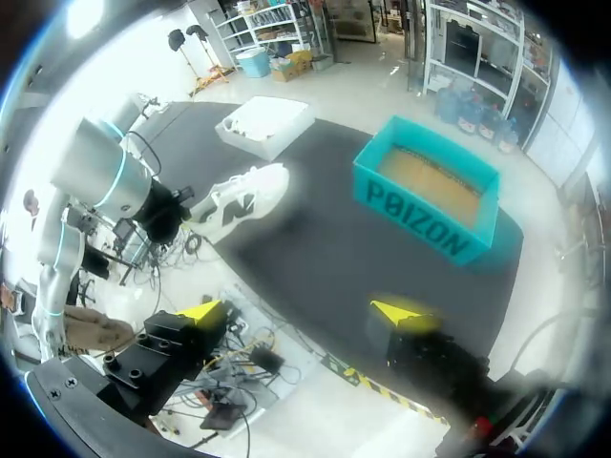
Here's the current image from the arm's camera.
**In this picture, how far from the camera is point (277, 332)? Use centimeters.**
109.6 centimeters

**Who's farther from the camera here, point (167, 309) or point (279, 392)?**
point (167, 309)

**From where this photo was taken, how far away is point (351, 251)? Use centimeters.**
53.9 centimeters

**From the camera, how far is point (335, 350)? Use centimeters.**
44.2 centimeters

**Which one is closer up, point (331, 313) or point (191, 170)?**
point (331, 313)

